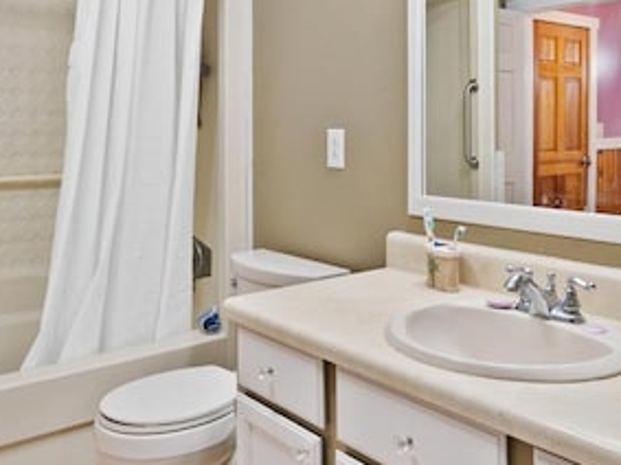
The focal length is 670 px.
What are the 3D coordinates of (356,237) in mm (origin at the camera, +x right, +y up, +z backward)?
(150, -12, -2120)

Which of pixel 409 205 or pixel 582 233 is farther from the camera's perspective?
pixel 409 205

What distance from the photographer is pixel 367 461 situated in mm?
1310

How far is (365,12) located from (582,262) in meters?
1.01

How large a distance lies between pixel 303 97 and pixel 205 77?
1.95ft

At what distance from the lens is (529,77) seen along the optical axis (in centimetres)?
154

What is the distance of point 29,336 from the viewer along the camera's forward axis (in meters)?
2.89

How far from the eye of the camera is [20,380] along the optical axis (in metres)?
2.20

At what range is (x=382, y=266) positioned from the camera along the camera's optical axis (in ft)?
6.65

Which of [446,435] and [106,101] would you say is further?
[106,101]

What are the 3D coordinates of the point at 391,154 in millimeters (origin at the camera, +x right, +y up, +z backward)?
(245, 235, -1965)

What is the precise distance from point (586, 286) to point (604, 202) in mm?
208

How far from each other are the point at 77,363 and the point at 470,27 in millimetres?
1637

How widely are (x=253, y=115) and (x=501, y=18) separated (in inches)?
47.4

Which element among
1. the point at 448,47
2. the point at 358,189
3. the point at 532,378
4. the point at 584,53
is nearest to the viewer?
the point at 532,378

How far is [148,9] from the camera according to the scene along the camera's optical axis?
2.37 meters

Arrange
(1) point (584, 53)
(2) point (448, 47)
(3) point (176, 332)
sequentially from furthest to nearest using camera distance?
1. (3) point (176, 332)
2. (2) point (448, 47)
3. (1) point (584, 53)

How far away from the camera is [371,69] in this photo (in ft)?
6.55

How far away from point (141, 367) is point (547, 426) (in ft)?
5.62

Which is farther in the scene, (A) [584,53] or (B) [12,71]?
(B) [12,71]

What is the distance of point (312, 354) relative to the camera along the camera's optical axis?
1.39 meters

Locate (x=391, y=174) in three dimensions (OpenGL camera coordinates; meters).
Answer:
(0.25, 0.18, -1.97)

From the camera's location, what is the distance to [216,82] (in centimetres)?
263
